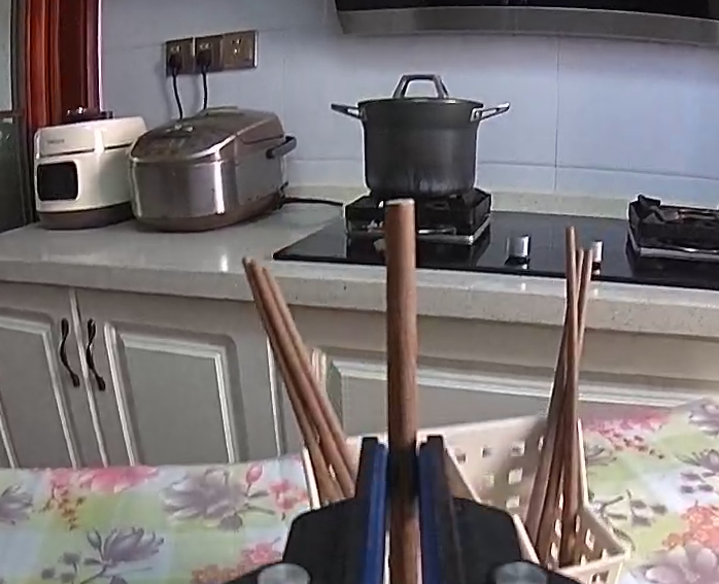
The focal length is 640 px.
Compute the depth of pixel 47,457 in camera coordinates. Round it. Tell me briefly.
The depth is 118 centimeters.
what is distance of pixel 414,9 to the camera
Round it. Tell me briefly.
I'd estimate 115 centimeters.
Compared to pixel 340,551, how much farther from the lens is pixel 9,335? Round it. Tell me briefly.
Around 102 centimeters deeper.
